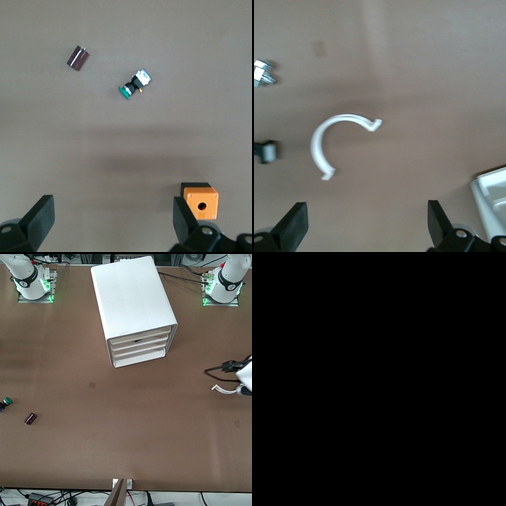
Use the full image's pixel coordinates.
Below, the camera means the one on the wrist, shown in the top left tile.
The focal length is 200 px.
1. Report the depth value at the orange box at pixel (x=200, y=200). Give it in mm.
498 mm
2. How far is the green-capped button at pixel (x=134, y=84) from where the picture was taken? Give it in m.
0.494 m
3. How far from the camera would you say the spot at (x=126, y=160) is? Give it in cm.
54.8 cm
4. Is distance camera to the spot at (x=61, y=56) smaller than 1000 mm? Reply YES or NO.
YES
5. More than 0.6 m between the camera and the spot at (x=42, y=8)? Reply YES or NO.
NO
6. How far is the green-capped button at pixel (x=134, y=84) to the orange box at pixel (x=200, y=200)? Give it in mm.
331 mm
